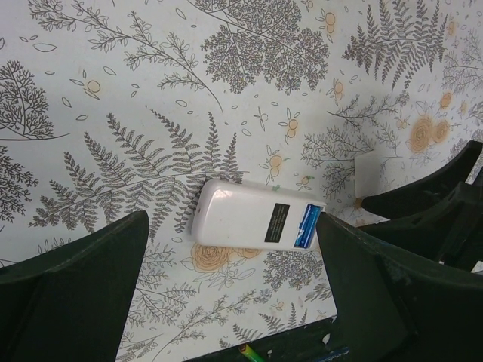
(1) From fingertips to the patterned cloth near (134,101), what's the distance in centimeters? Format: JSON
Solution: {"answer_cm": 11.3}
